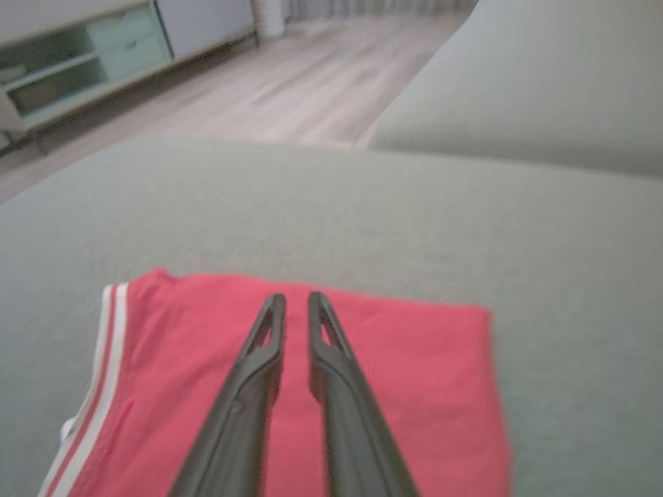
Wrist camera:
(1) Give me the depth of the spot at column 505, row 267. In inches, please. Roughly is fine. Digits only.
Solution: 9
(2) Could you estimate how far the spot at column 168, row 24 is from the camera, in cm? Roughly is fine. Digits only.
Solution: 203
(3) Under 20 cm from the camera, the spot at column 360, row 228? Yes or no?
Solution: No
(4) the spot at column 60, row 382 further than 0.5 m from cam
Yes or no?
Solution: No
